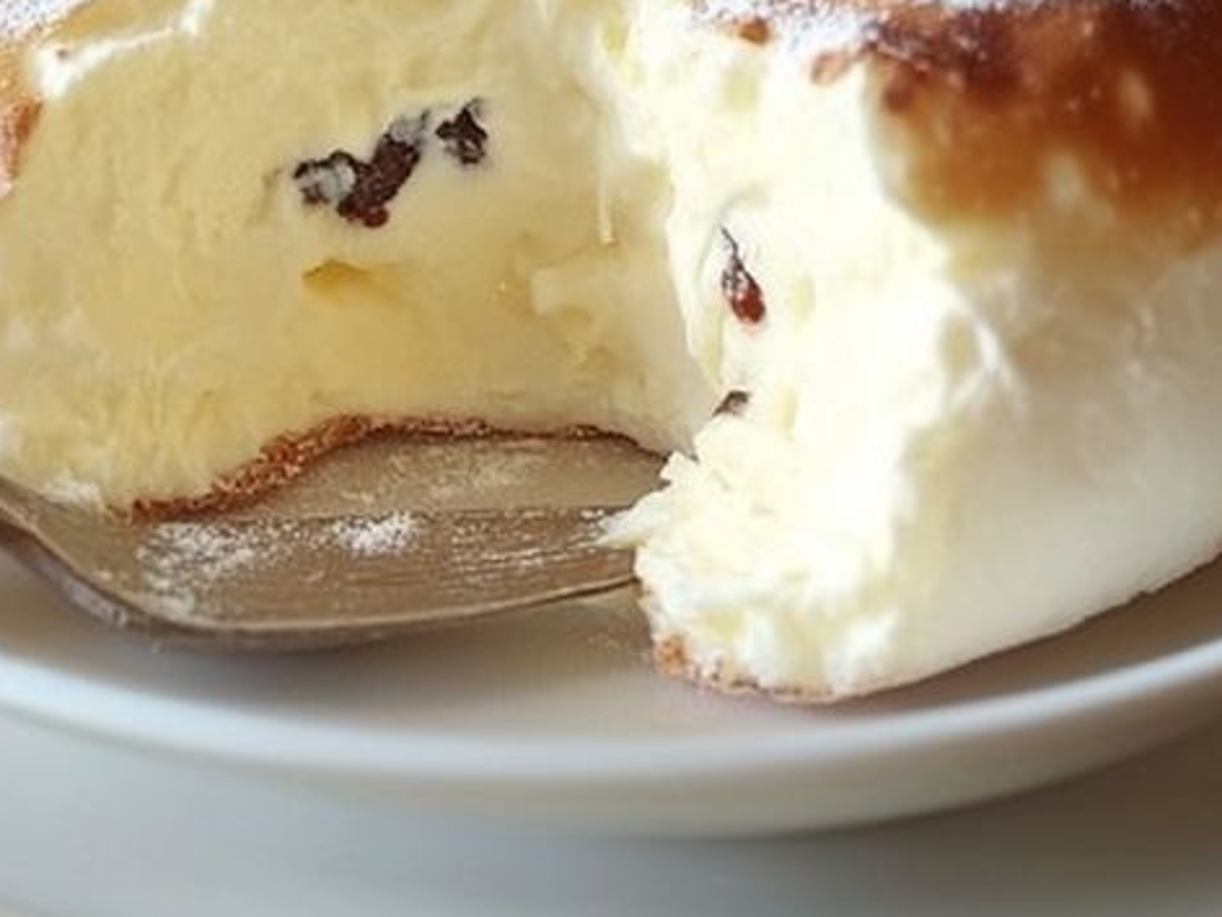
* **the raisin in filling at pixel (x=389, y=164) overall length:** 1.5 centimetres
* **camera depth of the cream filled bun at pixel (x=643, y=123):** 36.3 centimetres
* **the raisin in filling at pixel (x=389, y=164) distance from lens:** 37.2 centimetres
